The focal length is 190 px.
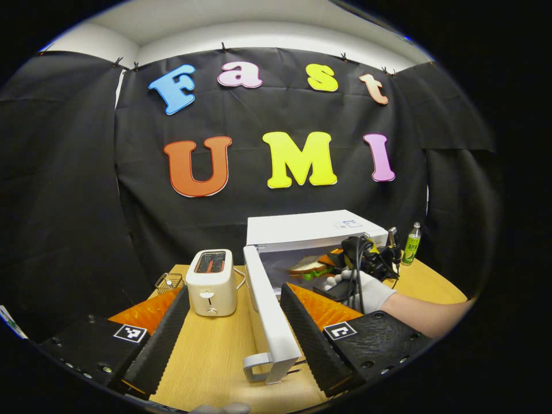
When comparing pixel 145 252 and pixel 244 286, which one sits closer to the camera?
pixel 244 286

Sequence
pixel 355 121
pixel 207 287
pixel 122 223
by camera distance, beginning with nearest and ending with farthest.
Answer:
pixel 207 287 < pixel 122 223 < pixel 355 121

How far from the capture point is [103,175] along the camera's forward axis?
1.618ft

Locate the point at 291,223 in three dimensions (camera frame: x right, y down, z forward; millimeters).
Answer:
(50, 58, 561)

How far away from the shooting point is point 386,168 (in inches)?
33.81

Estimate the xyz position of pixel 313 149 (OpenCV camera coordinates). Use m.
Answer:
(0.186, -0.301, 0.817)

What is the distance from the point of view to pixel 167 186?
2.223 ft

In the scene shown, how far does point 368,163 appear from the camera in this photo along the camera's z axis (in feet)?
2.77

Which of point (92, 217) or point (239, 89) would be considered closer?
point (92, 217)

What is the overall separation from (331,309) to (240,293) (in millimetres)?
519

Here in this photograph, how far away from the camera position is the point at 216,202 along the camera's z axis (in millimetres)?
743

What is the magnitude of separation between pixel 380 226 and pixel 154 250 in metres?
1.18

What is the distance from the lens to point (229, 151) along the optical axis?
0.74 metres

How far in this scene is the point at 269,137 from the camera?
0.78 meters

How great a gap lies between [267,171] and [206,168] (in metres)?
0.26

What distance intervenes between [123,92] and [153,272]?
1.13 metres

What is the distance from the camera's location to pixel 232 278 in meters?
0.44

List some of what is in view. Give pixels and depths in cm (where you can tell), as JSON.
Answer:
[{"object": "white microwave", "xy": [314, 229], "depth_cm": 50.6}, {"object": "white toaster", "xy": [211, 282], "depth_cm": 37.7}, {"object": "green bottle", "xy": [411, 243]}, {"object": "sandwich", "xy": [309, 265]}, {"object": "small wire basket", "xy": [169, 282]}]
